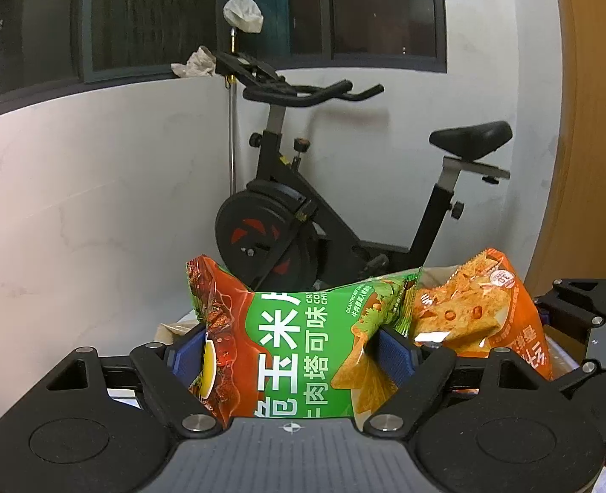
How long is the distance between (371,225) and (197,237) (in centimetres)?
73.0

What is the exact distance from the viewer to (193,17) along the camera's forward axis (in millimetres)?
1163

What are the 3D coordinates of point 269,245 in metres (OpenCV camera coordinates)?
(-0.125, -0.005, 1.179)

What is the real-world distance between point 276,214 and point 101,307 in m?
0.705

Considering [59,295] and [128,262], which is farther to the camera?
[128,262]

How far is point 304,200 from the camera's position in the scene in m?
1.057

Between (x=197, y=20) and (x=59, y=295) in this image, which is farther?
(x=197, y=20)

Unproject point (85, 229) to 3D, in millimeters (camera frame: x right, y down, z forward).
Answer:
(-686, -55, 834)

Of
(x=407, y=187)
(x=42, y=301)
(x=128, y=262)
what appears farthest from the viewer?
(x=407, y=187)

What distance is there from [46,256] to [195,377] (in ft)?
3.095

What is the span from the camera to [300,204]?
105.5cm

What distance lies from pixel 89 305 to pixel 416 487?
1127 mm

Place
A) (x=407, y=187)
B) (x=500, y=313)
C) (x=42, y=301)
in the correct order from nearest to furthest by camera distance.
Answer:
(x=500, y=313) → (x=42, y=301) → (x=407, y=187)

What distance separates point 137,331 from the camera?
109.0 cm

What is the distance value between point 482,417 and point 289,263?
45.04 inches

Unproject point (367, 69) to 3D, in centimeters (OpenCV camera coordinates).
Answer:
(24.3, -65.1, 102.8)

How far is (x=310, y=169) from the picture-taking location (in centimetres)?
132.2

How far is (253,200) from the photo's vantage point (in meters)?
1.133

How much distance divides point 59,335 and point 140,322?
0.359 metres

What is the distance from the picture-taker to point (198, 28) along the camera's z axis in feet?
3.961

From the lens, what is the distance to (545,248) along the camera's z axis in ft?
1.589

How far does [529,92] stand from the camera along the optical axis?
2.402ft
